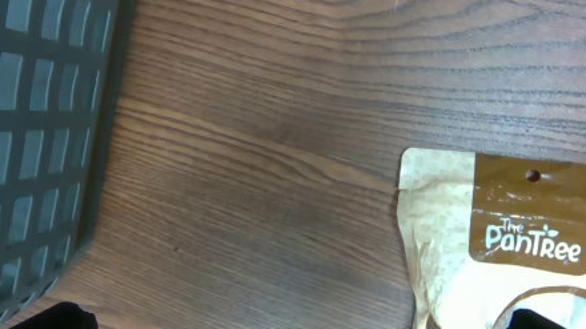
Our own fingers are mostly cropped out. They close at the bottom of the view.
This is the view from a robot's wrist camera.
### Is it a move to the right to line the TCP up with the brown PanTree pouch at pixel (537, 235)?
yes

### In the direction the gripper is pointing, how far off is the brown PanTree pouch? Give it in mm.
around 137 millimeters

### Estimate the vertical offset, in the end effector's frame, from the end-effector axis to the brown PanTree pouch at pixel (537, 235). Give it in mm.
68 millimeters down

